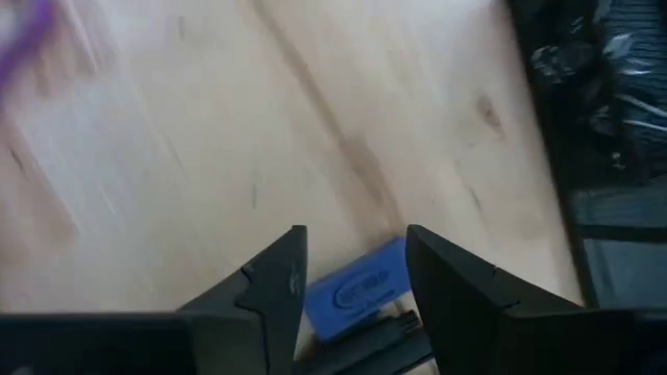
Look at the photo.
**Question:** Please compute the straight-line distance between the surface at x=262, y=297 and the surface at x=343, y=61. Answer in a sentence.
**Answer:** The surface at x=343, y=61 lies at a distance from the surface at x=262, y=297 of about 117 millimeters.

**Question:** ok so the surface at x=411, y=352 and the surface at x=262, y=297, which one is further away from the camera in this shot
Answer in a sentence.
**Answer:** As for the surface at x=411, y=352 and the surface at x=262, y=297, the farther away is the surface at x=411, y=352.

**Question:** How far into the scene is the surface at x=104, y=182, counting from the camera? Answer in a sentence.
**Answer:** Relative to the camera, the surface at x=104, y=182 sits at a depth of 126 millimeters.

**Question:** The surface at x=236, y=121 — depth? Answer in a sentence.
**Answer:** The camera is separated from the surface at x=236, y=121 by 137 millimeters.

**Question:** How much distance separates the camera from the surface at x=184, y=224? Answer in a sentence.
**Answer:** The distance between the lens and the surface at x=184, y=224 is 131 millimeters.

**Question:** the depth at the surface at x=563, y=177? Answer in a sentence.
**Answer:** From the look of it, the surface at x=563, y=177 is 167 millimeters from the camera.

